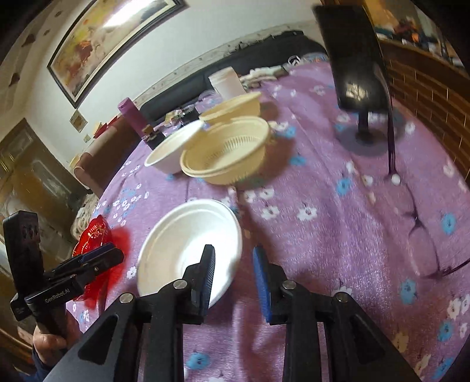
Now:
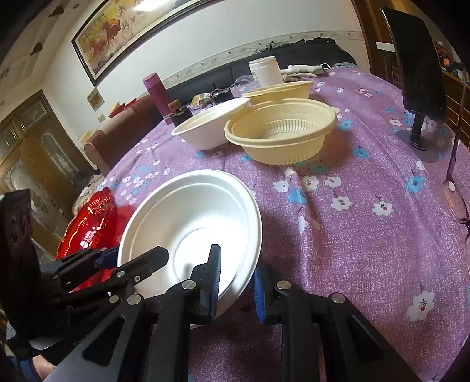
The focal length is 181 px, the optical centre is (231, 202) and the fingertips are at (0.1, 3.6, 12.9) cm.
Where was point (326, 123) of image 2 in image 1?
[261, 141]
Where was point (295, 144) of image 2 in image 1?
[234, 167]
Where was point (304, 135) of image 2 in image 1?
[241, 156]
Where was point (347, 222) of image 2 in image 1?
[272, 230]
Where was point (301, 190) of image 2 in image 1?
[237, 207]
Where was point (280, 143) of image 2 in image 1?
[222, 169]
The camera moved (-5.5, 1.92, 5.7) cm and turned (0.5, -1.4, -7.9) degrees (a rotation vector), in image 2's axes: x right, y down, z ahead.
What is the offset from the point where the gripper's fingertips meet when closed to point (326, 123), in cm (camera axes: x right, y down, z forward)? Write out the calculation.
Same point in image 1: (261, 141)
Lens distortion: too large to triangulate
Depth by eye ≈ 15.7 cm
Right of the camera ≈ 9.9 cm
Down from the camera ≈ -8.3 cm
Offset = (right, down, depth) - fingertips = (9.9, -8.3, 15.7) - (0.1, 3.6, 12.9) = (9.8, -11.9, 2.8) cm
Is that point where the fingertips would close? no
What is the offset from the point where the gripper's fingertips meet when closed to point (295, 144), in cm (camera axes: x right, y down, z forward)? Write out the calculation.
Same point in image 1: (234, 167)
Lens distortion: too large to triangulate
Depth by eye ≈ 16.0 cm
Right of the camera ≈ 6.2 cm
Down from the camera ≈ -5.7 cm
Offset = (right, down, depth) - fingertips = (6.2, -5.7, 16.0) - (0.1, 3.6, 12.9) = (6.1, -9.3, 3.1) cm
Is that point where the fingertips would close? no
